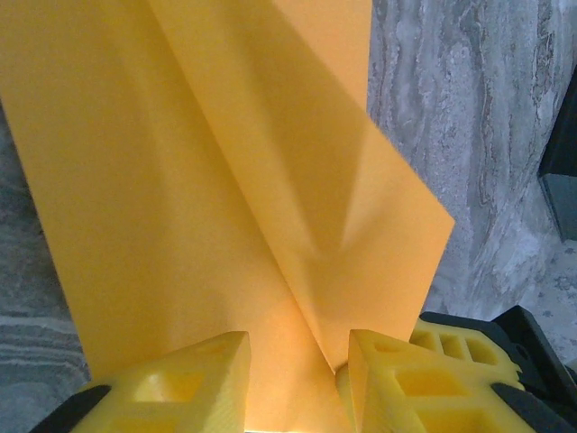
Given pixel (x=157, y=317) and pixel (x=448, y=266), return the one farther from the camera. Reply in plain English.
Out of pixel (x=157, y=317) and pixel (x=448, y=266), the one further from the camera is pixel (x=448, y=266).
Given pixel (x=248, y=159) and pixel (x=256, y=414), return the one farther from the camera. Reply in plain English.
Out of pixel (x=248, y=159) and pixel (x=256, y=414), the one further from the camera is pixel (x=256, y=414).
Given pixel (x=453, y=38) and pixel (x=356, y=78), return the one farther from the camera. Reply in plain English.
Out of pixel (x=453, y=38) and pixel (x=356, y=78), the one further from the camera is pixel (x=453, y=38).
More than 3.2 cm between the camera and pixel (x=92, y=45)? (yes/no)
yes
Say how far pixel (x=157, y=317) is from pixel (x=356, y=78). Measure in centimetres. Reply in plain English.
The direct distance between pixel (x=157, y=317) and pixel (x=356, y=78) works out to 9.2 cm.
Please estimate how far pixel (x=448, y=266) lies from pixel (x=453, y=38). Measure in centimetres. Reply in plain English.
A straight line from pixel (x=448, y=266) to pixel (x=453, y=38) would be 13.3 cm long.
